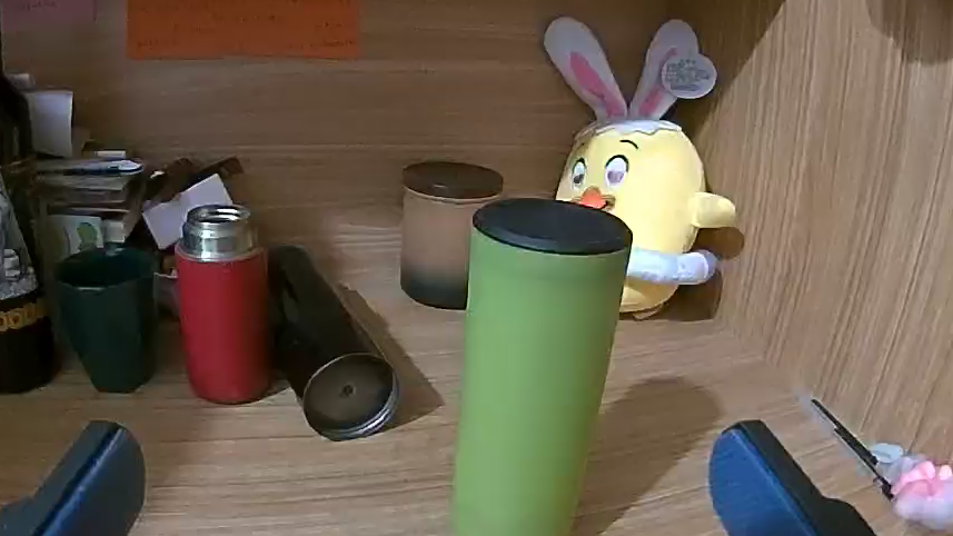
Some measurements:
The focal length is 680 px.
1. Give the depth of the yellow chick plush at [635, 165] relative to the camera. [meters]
about 0.566 m
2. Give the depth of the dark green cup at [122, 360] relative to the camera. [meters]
about 0.427 m
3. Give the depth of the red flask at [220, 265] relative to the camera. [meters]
about 0.406 m
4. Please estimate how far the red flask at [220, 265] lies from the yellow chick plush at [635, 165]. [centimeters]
about 35.4 cm
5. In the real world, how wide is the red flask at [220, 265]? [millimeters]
about 59 mm
